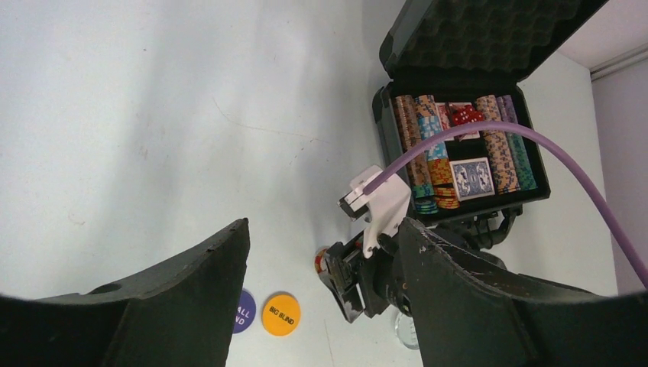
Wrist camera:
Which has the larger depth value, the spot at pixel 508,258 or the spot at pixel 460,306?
spot at pixel 508,258
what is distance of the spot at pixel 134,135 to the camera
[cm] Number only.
36.6
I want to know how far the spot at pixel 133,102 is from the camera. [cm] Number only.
37.1
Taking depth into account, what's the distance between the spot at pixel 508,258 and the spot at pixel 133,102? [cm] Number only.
62.4
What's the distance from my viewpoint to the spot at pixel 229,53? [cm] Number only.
43.1
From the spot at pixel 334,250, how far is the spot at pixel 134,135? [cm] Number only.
25.6
